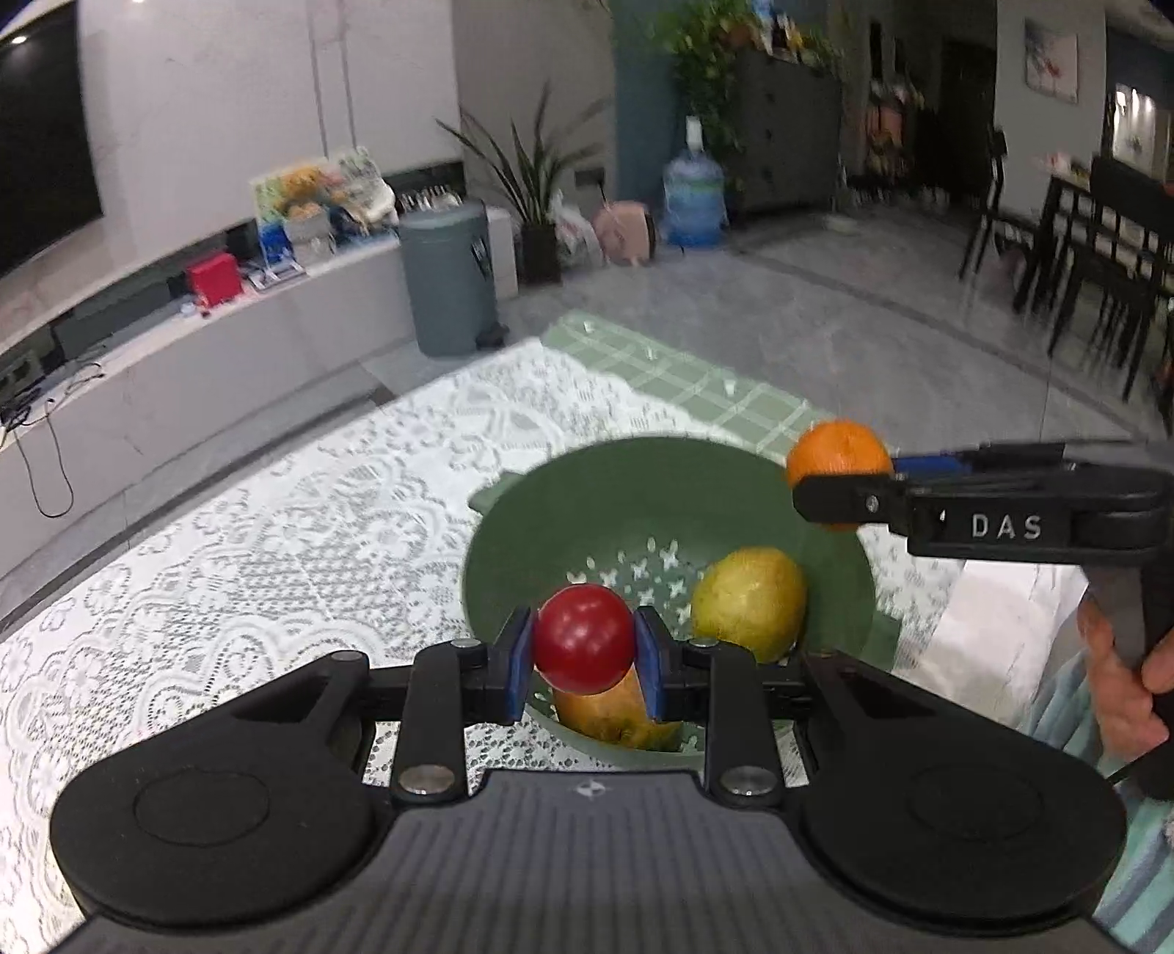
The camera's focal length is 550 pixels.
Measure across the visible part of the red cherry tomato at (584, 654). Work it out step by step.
Physical size ≈ 3.0 cm
Edge pixels: (584, 584), (584, 694)
Size in pixels = 694 - 584 = 110 px
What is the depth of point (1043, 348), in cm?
162.2
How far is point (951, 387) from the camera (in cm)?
134.7
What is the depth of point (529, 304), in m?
1.770
